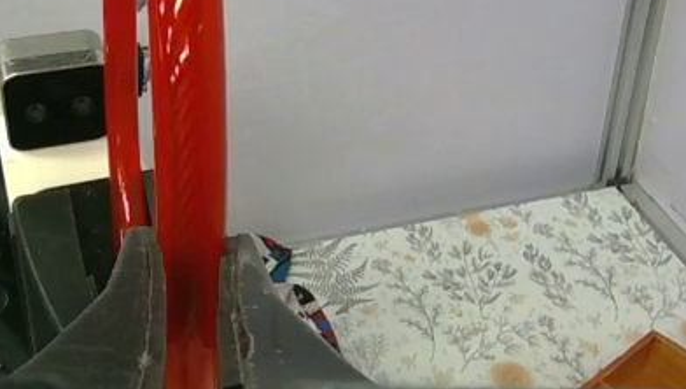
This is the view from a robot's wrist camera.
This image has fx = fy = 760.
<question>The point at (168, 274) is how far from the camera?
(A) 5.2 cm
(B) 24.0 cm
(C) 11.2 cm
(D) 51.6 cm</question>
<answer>C</answer>
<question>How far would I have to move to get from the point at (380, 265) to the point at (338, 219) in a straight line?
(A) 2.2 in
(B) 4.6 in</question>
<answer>B</answer>
